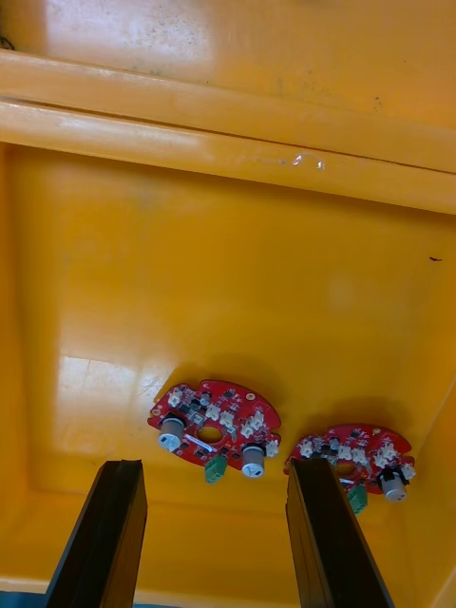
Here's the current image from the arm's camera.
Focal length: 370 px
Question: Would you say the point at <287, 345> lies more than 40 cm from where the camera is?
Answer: No

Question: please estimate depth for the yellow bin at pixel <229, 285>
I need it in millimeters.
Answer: I'd estimate 234 mm.

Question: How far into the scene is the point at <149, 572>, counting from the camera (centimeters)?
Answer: Its depth is about 27.1 cm.

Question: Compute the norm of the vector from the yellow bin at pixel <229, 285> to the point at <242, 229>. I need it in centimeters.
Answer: roughly 3.6 cm

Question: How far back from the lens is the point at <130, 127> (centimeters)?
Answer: 14.1 cm, roughly.

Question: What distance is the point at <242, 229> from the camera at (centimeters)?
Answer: Depth: 22.0 cm.

